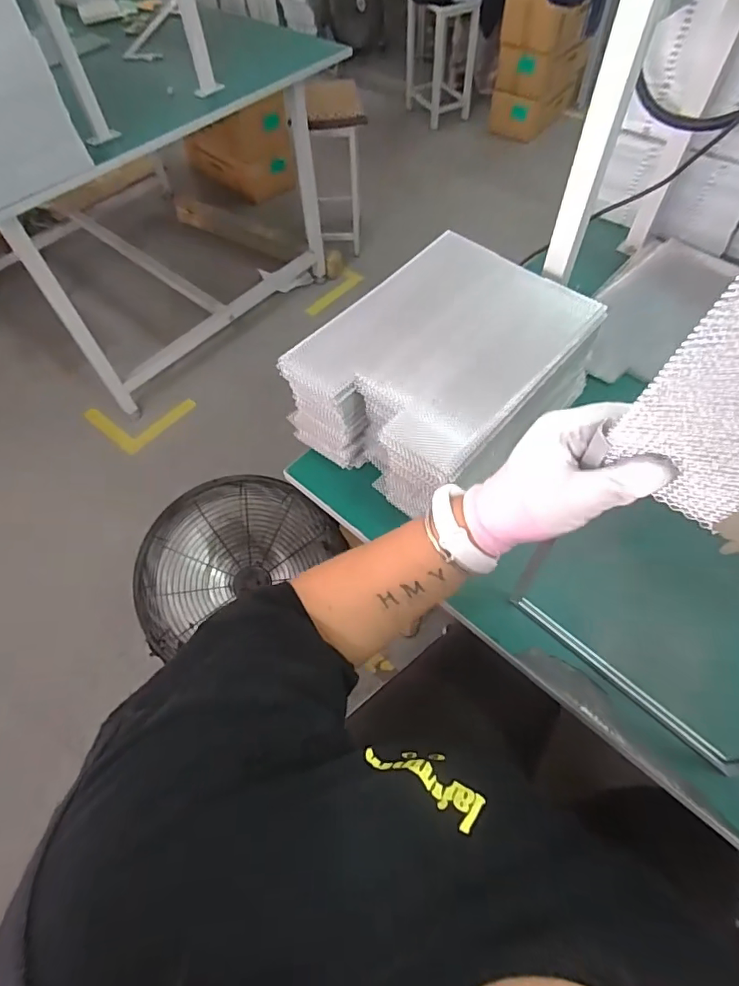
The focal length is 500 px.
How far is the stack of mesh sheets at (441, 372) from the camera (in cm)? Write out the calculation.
Endpoints: (329, 461), (561, 284)
Physical span ≈ 38.7 cm
Span in pixels = √((561 - 329)² + (461 - 284)²) = 292 px
Distance = focal length · physical span / span in pixels = 500 · 38.7 / 292 = 66.3 cm
